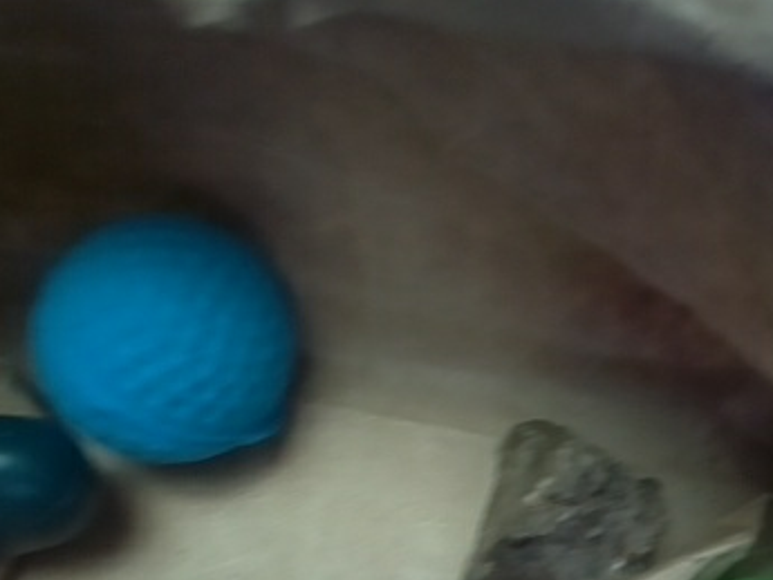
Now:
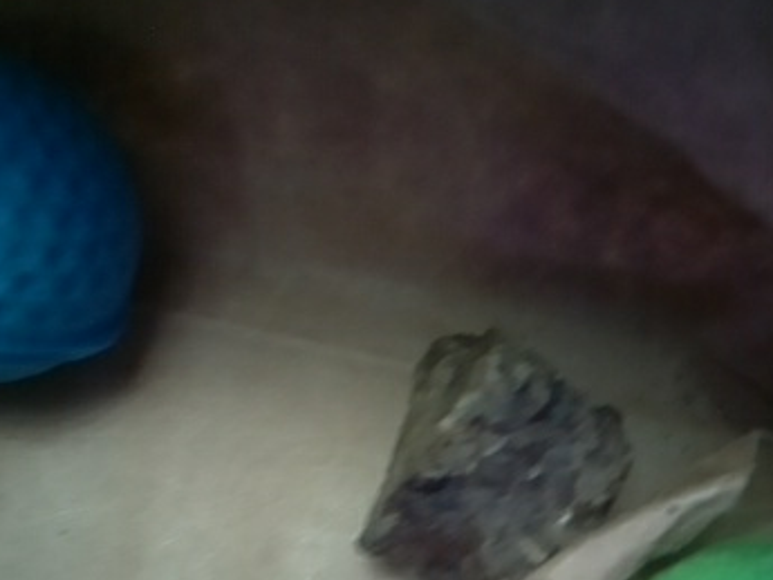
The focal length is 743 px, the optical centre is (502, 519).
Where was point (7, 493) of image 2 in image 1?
[190, 547]
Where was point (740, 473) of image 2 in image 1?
[750, 532]
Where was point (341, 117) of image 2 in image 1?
[439, 254]
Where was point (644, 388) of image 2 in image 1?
[677, 453]
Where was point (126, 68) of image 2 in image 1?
[274, 220]
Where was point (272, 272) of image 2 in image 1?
[384, 369]
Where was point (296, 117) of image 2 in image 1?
[405, 255]
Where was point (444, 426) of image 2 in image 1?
[528, 500]
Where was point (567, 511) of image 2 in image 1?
[620, 559]
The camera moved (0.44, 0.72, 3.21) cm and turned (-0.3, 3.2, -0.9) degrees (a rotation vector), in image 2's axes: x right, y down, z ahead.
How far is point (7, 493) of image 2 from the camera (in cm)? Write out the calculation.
Same point in image 1: (190, 547)
Lens distortion: too large to triangulate
Estimated depth ~ 10.2 cm
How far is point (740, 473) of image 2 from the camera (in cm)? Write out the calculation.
Same point in image 1: (750, 532)
Lens distortion: small
Corrected for the turn = (750, 532) rotated by (0.3, -3.2, 0.9) degrees = (704, 531)
Disparity in y = 531 - 473 = 58 px
Pixels from centre = 531 - 519 = 12 px
Depth = (focal length * move down - pixels from centre * move ahead) / disparity = (743 * 0.72 - 12 * 3.21) / 58 = (534.96 - 38.52) / 58 = 496.44 / 58 = 8.6 cm
